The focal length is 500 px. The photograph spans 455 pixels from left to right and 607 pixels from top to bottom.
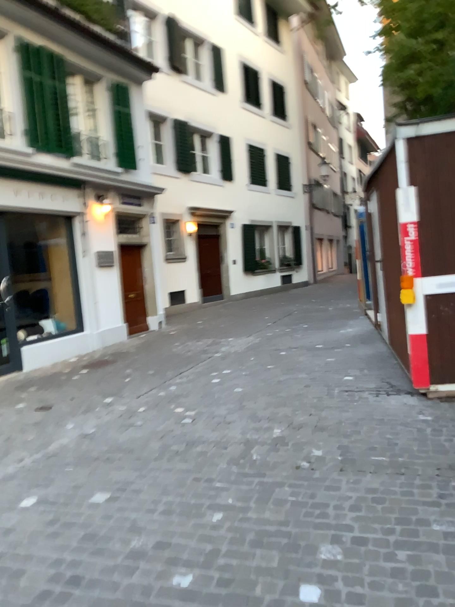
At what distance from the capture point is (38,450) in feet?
13.7

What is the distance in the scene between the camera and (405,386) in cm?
483

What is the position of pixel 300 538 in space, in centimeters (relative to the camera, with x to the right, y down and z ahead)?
(37, 119, 248)

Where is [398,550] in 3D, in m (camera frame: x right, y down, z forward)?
(0.78, 1.15, 2.29)

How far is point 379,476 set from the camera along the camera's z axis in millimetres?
3045

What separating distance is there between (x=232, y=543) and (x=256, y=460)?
1.00 metres

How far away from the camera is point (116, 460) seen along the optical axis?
3.78m

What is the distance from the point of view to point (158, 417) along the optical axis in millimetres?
4719

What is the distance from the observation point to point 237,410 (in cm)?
471

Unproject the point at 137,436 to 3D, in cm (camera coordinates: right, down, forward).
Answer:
(-75, 118, 425)

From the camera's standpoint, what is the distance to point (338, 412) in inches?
170

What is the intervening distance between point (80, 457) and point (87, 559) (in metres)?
1.47

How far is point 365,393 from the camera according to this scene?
4.77 meters

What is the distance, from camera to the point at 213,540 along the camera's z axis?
2.55 meters

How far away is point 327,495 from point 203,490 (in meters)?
0.76
